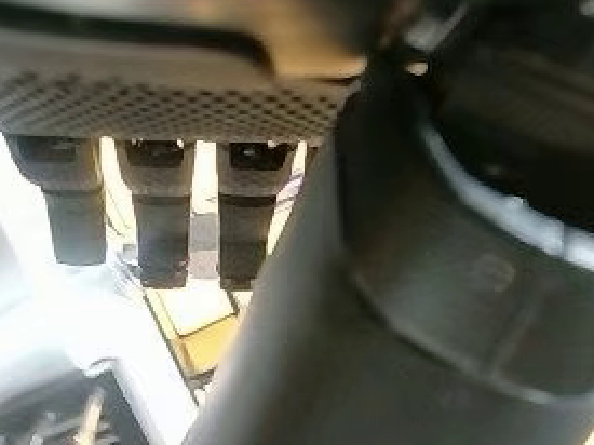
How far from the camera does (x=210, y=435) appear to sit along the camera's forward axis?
0.209ft

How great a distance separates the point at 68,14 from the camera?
58mm

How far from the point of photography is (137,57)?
0.212 ft

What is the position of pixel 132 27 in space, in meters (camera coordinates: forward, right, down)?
(0.059, -0.014, -0.016)

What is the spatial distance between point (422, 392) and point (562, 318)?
0.011m

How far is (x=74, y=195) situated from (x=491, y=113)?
9.7 centimetres

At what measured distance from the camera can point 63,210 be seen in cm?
13.8

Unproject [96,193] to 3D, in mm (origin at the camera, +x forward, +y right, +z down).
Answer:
(134, -41, -6)

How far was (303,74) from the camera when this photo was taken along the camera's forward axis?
0.219 feet

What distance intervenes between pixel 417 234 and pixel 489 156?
0.011 metres

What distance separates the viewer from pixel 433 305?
5.0 cm

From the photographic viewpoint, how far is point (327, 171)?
59 millimetres

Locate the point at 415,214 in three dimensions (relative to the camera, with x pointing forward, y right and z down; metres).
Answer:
(0.051, 0.009, 0.000)

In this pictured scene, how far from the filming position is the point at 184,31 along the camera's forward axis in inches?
2.36

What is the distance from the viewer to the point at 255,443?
5.8 centimetres

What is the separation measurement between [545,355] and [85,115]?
0.060 metres
